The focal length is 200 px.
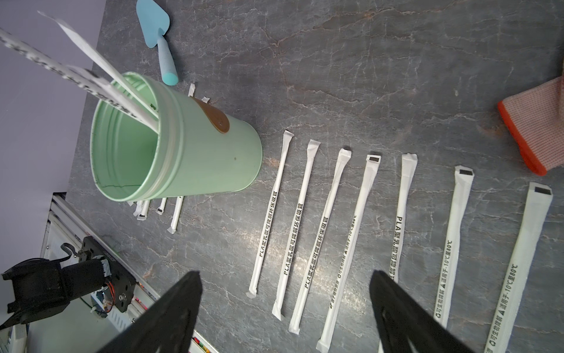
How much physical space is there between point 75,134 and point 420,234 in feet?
2.660

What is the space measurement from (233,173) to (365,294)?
0.674 feet

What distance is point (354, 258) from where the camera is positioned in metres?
0.236

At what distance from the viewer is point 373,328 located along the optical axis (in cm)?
22.6

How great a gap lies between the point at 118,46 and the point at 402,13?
575mm

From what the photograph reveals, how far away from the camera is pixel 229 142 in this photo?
22.7 cm

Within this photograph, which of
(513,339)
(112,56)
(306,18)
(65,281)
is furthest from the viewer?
(112,56)

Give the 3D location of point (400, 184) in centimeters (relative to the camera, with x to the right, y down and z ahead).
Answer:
(13.0, 1.3, 22.0)

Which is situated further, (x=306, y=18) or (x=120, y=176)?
(x=306, y=18)

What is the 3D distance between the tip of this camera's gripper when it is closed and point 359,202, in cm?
16.5

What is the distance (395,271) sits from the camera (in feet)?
0.702

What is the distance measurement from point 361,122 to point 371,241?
0.131 metres

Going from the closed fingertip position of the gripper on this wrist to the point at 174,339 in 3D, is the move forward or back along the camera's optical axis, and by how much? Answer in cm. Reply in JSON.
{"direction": "back", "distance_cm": 1.7}

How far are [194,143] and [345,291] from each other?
23.0 cm

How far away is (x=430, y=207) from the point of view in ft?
0.685

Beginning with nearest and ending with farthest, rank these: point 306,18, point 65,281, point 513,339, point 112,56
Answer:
1. point 513,339
2. point 306,18
3. point 65,281
4. point 112,56

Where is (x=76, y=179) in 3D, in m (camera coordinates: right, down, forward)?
(-0.538, 0.020, 0.512)

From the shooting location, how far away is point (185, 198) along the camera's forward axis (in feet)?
1.153

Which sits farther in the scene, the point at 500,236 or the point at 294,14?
the point at 294,14

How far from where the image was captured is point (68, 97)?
1.686 feet

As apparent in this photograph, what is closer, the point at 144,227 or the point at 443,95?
the point at 443,95

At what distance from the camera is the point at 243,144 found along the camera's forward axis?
252 millimetres

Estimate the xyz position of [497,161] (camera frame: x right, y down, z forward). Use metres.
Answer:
(0.205, -0.009, 0.189)

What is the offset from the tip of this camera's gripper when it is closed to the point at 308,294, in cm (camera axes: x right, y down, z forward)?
(3.2, 9.8, 16.1)

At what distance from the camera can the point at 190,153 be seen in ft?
0.585

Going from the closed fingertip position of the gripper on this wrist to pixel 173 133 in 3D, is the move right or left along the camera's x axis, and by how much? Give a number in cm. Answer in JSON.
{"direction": "left", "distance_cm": 9.0}

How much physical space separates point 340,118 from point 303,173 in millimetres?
81
